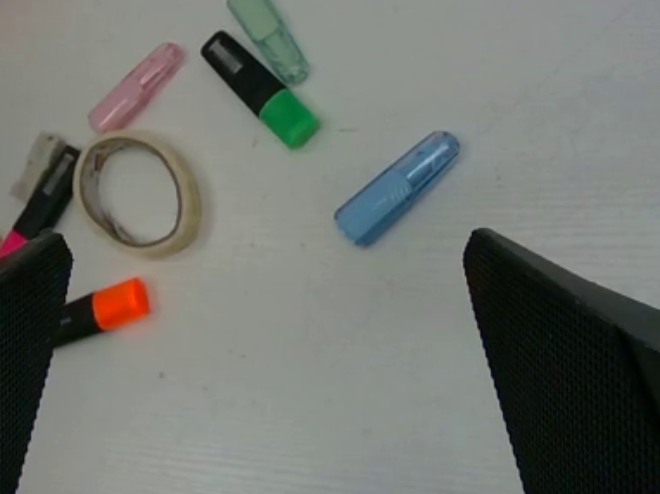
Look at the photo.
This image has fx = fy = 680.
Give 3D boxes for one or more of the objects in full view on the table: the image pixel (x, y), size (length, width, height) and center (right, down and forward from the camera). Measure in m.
1. black and green highlighter: [268, 99]; [0.104, 0.025, 0.016]; [-0.046, -0.104, 0.440] m

